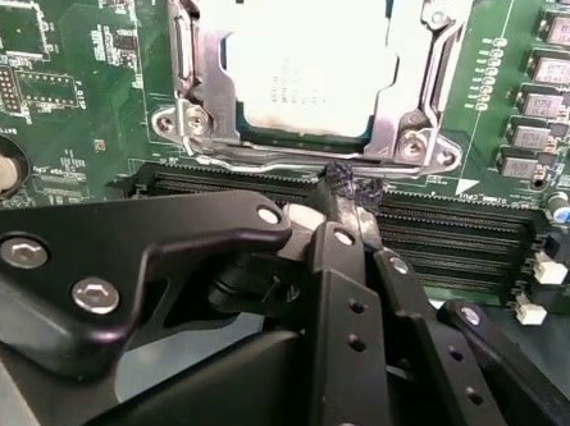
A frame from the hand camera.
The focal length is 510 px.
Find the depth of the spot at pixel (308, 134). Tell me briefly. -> The estimated depth of the spot at pixel (308, 134) from the camera is 16.1 cm.
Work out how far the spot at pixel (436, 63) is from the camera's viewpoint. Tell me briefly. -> The z-distance from the camera to the spot at pixel (436, 63) is 14.5 cm.
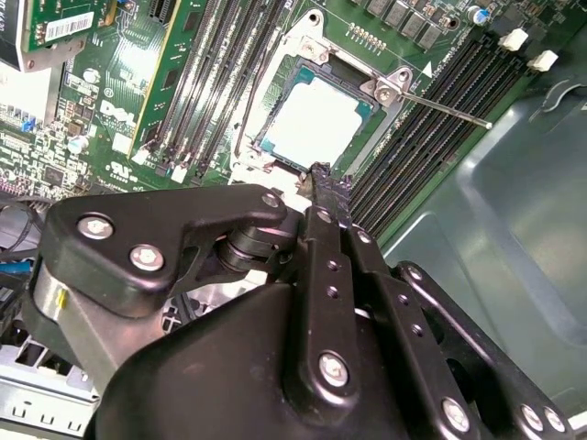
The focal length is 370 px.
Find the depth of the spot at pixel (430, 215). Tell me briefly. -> The estimated depth of the spot at pixel (430, 215) from the camera is 23.2 cm.
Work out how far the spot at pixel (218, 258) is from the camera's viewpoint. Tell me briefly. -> The z-distance from the camera to the spot at pixel (218, 258) is 10.9 cm.
